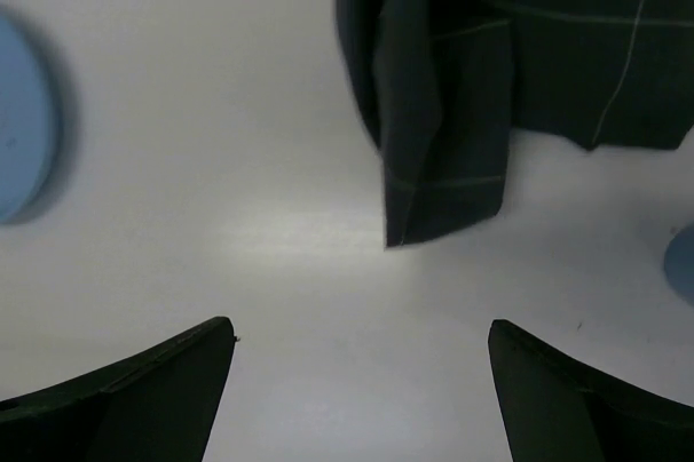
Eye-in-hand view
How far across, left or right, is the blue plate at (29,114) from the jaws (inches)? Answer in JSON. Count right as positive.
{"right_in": -12.2}
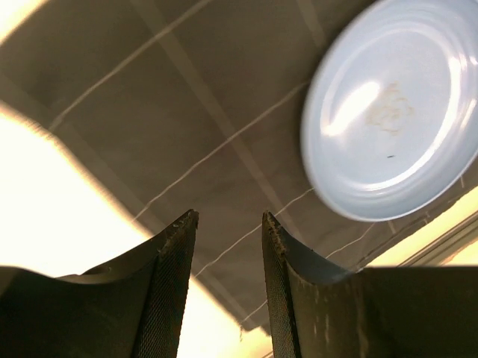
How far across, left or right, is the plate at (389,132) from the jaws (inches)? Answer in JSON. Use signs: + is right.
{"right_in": 5.8}
